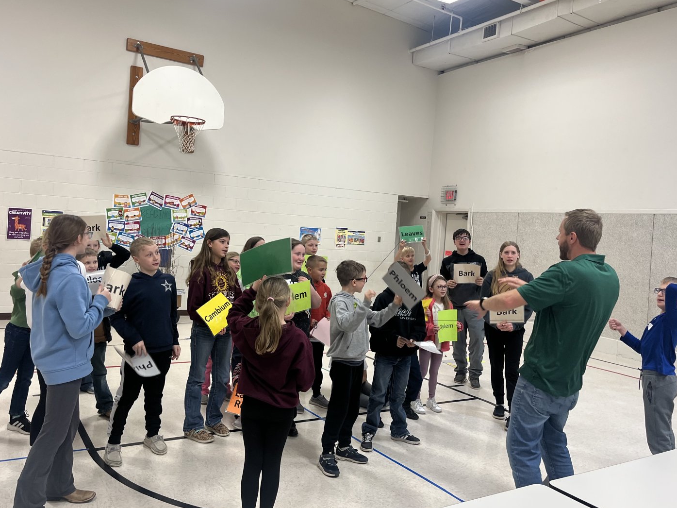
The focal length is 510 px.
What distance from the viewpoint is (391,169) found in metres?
10.5

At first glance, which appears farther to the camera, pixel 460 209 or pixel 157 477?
pixel 460 209

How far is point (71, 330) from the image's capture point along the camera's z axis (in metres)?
2.34

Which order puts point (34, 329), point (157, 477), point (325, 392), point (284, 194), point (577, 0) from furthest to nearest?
point (284, 194) → point (577, 0) → point (325, 392) → point (157, 477) → point (34, 329)

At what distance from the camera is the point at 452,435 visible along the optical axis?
4.07 metres

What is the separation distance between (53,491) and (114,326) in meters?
0.95

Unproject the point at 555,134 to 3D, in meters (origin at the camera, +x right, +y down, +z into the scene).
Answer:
(3.69, -2.03, 8.69)

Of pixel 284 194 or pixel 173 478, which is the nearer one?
pixel 173 478

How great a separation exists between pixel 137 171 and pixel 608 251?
735 cm

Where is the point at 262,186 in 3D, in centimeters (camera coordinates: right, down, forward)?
(-133, -118, 890)

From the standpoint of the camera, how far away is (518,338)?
14.4 ft

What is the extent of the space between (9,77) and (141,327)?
18.4 ft

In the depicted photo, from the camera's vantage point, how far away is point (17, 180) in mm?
6925

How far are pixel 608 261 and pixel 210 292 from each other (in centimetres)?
661

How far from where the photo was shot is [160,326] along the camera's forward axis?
319cm

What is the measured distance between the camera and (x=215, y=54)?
27.1 feet

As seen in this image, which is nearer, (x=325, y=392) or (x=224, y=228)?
(x=325, y=392)

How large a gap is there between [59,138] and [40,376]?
5.49 metres

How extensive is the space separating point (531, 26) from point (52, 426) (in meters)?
8.65

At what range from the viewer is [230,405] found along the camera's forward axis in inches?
117

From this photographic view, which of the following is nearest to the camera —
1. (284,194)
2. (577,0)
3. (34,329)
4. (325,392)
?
(34,329)

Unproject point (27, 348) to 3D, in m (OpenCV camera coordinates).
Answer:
(-2.04, 0.62, 3.32)

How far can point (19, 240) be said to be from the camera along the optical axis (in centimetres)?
699
